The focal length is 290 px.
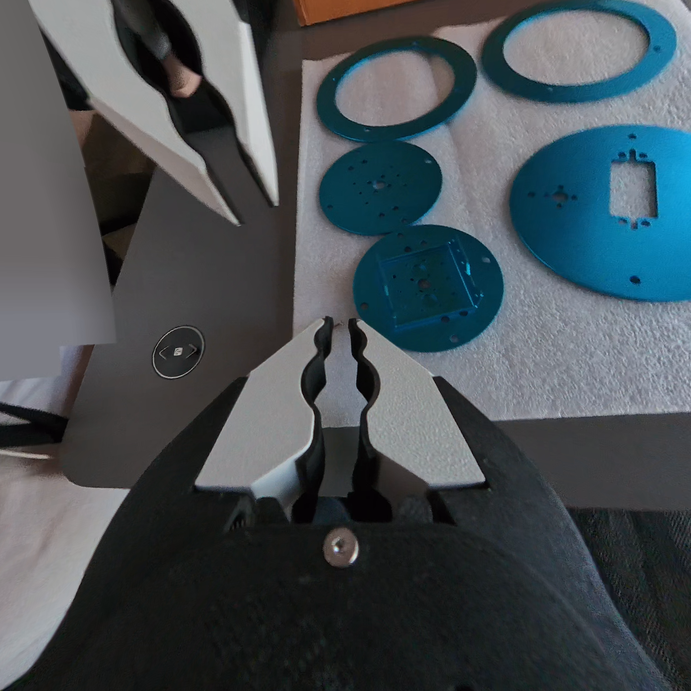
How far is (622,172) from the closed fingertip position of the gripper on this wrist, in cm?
18.3

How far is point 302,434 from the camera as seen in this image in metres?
0.075

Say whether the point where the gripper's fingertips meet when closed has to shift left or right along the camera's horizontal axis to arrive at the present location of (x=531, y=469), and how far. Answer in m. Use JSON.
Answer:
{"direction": "right", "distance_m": 0.045}

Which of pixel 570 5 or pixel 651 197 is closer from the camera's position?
pixel 651 197

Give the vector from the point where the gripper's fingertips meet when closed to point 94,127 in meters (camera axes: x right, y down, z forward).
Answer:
(-1.132, -0.971, 1.156)

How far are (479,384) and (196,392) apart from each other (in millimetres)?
153

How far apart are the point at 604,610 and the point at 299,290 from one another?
0.543 ft

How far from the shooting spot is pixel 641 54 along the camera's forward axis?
7.74 inches

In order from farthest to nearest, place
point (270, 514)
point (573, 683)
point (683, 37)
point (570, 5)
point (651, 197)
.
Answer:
point (570, 5) → point (683, 37) → point (651, 197) → point (270, 514) → point (573, 683)

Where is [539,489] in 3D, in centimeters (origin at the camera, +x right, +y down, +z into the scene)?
(4.2, 3.1, 6.3)

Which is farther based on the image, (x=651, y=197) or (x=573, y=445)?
(x=651, y=197)

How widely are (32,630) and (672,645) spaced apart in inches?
39.89

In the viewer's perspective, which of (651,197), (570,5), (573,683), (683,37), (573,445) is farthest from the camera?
(570,5)

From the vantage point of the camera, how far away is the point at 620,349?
0.135 metres

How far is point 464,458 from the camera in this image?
0.228ft

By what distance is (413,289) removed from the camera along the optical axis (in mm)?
160

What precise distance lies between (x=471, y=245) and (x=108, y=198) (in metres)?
0.455

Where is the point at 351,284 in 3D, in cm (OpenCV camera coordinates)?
(0.4, -3.6, 17.2)

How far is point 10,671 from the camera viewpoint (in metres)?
0.164

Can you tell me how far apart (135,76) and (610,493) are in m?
0.248

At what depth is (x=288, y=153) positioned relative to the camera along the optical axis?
0.736 feet

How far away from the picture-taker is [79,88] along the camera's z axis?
10.7 centimetres

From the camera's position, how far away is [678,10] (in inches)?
8.09

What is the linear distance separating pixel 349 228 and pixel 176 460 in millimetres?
158

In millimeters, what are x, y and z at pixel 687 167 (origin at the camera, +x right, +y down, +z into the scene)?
(188, -98, 159)

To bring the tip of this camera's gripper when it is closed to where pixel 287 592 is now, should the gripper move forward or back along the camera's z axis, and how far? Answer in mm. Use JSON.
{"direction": "back", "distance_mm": 108}

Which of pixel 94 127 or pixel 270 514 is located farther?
pixel 94 127
